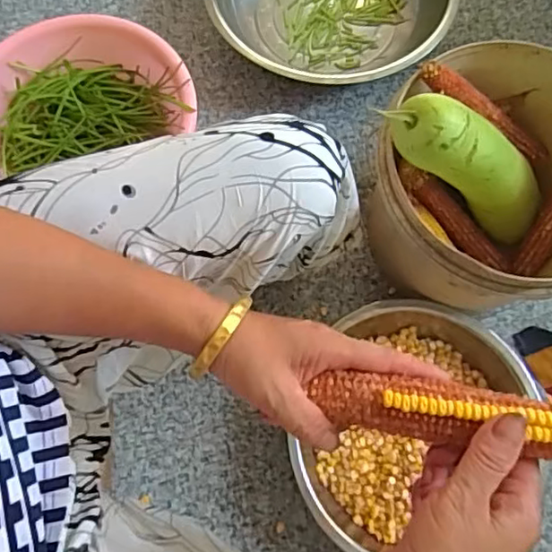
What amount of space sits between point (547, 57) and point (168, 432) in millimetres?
621

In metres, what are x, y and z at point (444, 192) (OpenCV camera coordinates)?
(0.197, -0.101, 0.691)

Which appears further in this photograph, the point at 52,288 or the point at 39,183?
the point at 39,183

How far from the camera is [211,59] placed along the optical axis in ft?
2.96

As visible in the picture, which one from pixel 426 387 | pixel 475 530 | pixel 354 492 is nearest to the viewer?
pixel 475 530

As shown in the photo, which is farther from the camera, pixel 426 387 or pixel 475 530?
pixel 426 387

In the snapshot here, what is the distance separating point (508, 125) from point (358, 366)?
0.43 m

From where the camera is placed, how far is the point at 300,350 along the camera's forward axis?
363 millimetres

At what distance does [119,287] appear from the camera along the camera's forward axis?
347 millimetres

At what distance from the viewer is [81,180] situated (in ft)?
1.24

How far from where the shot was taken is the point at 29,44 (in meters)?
0.80

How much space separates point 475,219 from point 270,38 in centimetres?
44.0

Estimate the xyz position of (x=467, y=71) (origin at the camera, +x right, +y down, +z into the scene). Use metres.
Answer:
(0.218, -0.234, 0.645)

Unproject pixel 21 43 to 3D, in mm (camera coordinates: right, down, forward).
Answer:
(-360, -330, 794)

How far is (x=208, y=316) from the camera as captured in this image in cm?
36.3

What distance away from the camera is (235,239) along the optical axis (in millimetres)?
389

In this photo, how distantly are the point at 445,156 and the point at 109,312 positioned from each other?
34.7cm

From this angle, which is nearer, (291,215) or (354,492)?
(291,215)

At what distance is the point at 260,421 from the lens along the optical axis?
776 mm

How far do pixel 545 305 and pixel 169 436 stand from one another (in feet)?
1.68

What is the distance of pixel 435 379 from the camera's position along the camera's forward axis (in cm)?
36.6

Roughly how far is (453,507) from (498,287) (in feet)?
0.95

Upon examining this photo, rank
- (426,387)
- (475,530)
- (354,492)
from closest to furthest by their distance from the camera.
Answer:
(475,530) → (426,387) → (354,492)
